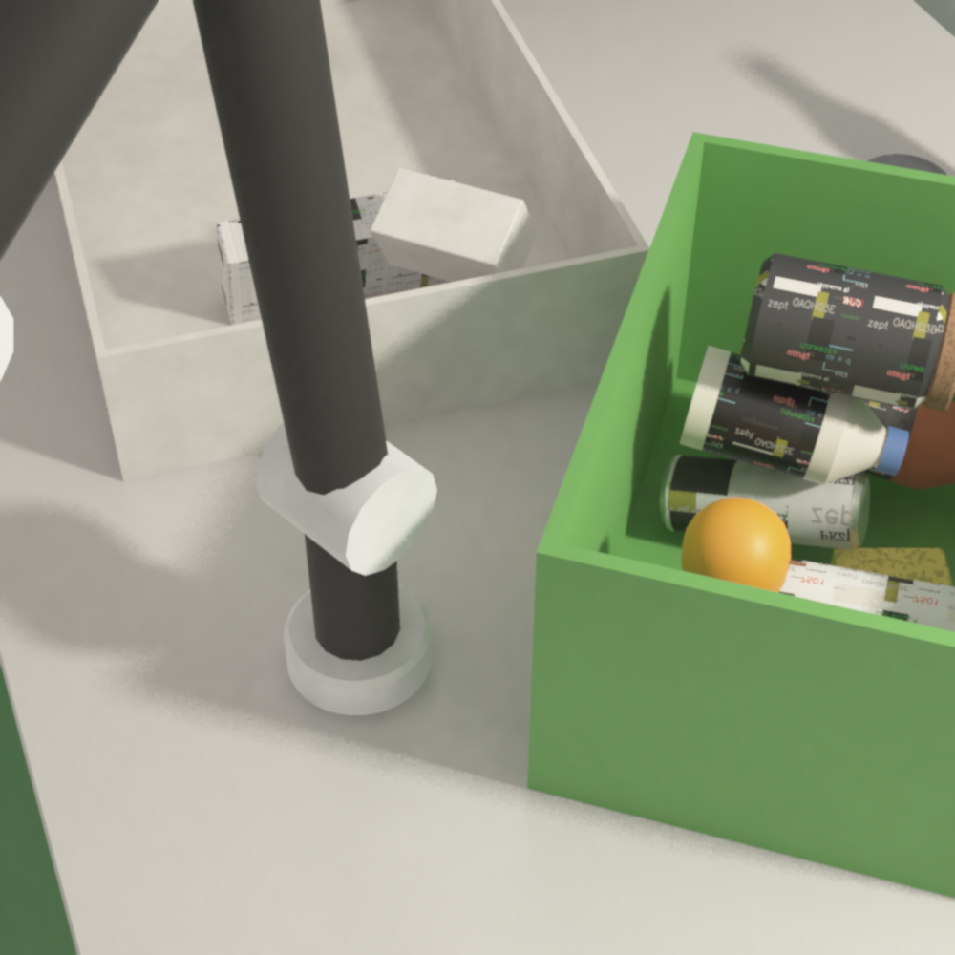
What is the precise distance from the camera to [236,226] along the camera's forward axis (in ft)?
4.192

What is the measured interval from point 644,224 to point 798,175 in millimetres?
309

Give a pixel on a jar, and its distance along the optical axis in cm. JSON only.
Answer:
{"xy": [852, 333], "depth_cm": 100.9}

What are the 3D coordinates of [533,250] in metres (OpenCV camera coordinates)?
(0.047, -0.189, 1.407)

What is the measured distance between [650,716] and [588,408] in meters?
0.376

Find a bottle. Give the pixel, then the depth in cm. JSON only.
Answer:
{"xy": [786, 425], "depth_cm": 106.6}

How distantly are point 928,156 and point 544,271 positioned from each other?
0.487 m

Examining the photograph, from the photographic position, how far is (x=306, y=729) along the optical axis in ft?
3.523

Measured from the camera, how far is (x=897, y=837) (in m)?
0.965

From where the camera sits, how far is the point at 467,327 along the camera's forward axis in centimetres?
122.0

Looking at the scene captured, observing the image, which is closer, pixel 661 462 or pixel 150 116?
pixel 661 462

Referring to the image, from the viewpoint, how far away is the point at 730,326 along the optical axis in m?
1.246

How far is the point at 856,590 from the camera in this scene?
3.348 ft

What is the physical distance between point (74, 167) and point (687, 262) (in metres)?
0.594

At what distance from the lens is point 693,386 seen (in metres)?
1.292

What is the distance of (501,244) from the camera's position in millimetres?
1210

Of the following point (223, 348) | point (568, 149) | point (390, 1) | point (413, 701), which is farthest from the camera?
point (390, 1)

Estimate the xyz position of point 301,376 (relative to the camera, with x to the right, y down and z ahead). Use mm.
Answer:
(-92, -53, 884)

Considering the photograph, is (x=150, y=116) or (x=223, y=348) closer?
(x=223, y=348)
